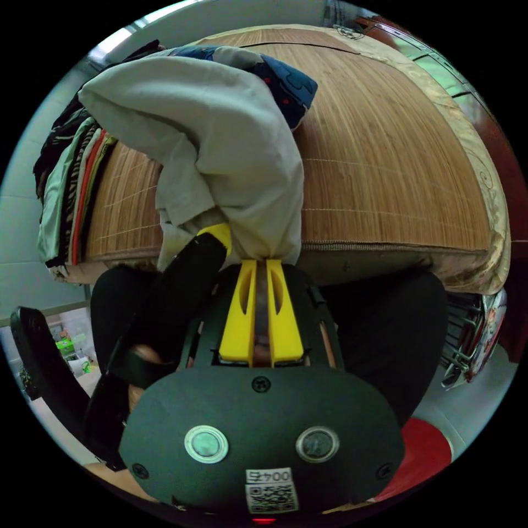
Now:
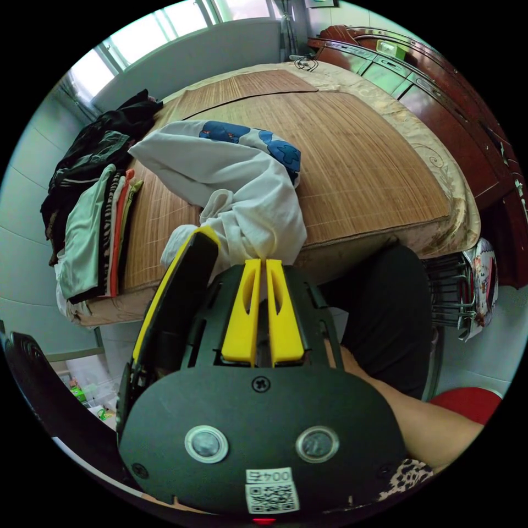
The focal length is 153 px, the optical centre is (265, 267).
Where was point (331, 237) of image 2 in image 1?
[338, 238]
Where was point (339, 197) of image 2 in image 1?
[367, 173]
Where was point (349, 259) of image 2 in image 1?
[357, 274]
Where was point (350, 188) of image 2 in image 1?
[387, 166]
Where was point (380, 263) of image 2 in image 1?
[399, 294]
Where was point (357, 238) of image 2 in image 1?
[380, 250]
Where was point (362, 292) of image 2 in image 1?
[359, 323]
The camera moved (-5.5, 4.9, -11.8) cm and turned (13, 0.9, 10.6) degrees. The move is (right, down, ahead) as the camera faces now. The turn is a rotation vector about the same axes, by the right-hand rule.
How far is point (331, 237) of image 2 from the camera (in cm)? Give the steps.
Same point in image 1: (338, 238)
Lens distortion: too large to triangulate
Depth by eye ≈ 28.4 cm
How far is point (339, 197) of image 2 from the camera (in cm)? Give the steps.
Same point in image 1: (367, 173)
Lens distortion: too large to triangulate
Depth by eye ≈ 30.0 cm
